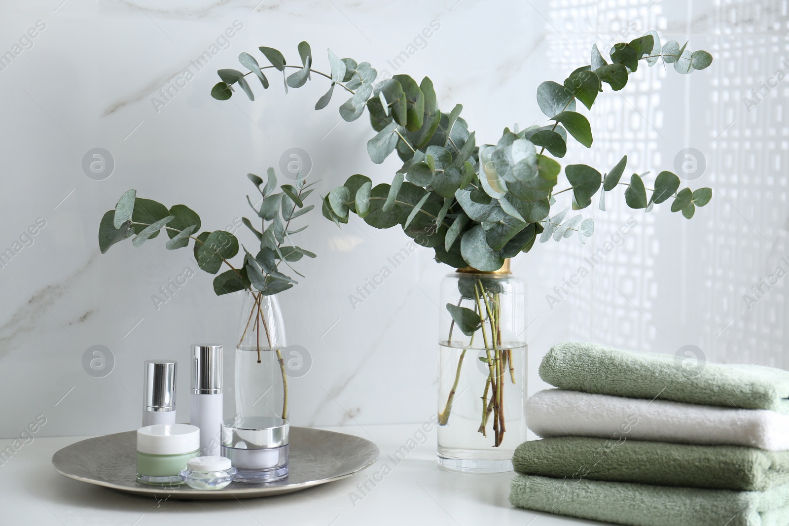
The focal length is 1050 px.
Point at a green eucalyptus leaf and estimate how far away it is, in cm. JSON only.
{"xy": [412, 102], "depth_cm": 94.5}
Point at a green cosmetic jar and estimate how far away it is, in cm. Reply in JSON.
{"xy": [165, 453], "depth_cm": 96.1}
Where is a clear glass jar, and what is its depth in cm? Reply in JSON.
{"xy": [482, 370], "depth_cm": 106.5}
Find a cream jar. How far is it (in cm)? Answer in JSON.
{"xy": [256, 447], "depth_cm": 98.7}
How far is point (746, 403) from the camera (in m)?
0.881
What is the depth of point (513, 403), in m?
1.070
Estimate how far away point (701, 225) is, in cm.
126.9
